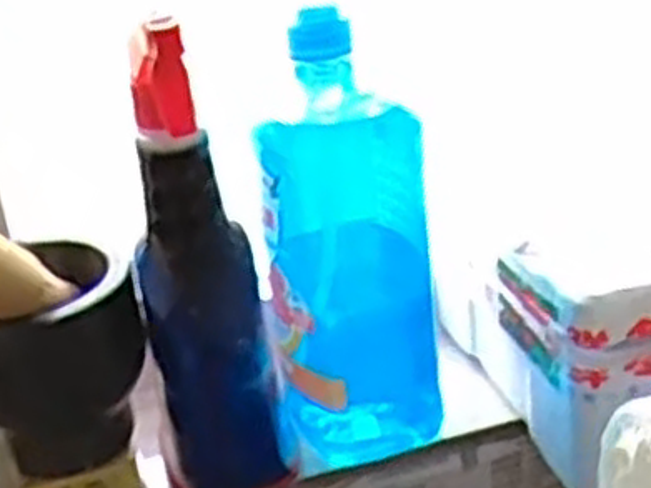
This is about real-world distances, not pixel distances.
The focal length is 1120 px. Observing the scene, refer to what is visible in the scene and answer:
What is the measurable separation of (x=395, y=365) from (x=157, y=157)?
189 mm

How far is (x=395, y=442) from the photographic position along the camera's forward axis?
2.162ft

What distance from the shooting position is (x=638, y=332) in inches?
21.53

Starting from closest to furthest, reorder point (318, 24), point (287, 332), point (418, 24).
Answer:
point (318, 24)
point (287, 332)
point (418, 24)

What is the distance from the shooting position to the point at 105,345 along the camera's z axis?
1.931 ft

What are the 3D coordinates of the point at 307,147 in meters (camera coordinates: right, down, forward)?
(-0.009, -0.049, 0.569)

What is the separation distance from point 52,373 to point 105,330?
3.6cm

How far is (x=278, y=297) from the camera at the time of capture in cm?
61.3

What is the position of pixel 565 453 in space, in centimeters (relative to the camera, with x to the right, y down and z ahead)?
(12.3, 10.8, 58.0)

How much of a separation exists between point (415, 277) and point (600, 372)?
122 millimetres

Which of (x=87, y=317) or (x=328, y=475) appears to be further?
(x=328, y=475)

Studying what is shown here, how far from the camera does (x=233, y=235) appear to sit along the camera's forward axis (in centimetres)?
60.3

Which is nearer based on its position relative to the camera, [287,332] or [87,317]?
[87,317]

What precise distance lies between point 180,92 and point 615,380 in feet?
0.824

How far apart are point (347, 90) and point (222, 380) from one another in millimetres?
165

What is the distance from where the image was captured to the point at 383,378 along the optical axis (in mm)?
645

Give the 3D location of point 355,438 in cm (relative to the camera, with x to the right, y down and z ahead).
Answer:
(1.7, 11.3, 65.2)

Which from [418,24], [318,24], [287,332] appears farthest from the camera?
[418,24]

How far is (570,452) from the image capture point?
57.4cm

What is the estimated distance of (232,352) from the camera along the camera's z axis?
1.875ft

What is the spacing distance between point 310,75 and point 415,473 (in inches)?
9.51

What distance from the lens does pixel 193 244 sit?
57.3cm
